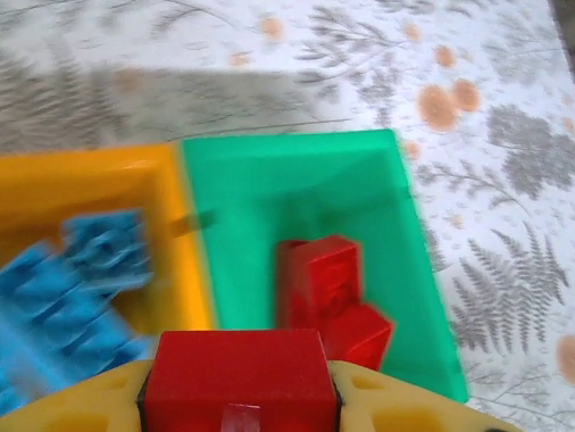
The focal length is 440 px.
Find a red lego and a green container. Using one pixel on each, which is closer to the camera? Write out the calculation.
Red lego: pixel (239, 385), depth ≈ 7.5 cm
Green container: pixel (318, 205), depth ≈ 28.1 cm
Compare the depths: 7.5 < 28.1
Answer: red lego
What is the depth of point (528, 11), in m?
0.448
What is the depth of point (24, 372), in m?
0.161
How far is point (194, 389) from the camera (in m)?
0.074
